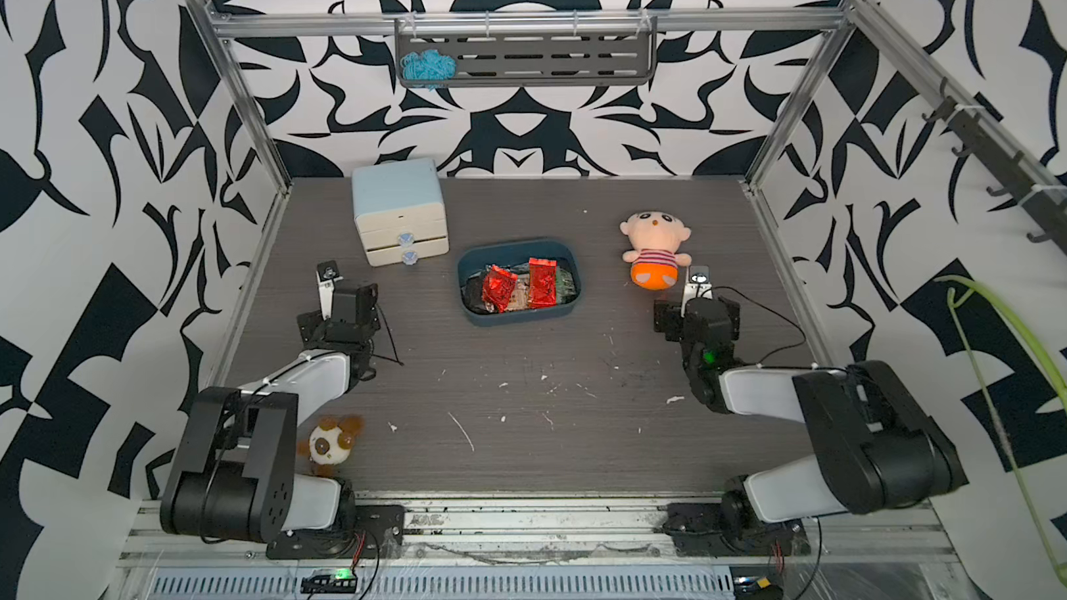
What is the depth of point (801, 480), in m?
0.55
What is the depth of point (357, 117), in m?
1.13
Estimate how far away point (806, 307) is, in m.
1.05
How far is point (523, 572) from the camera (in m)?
0.72
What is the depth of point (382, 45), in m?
0.99
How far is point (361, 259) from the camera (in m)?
1.04
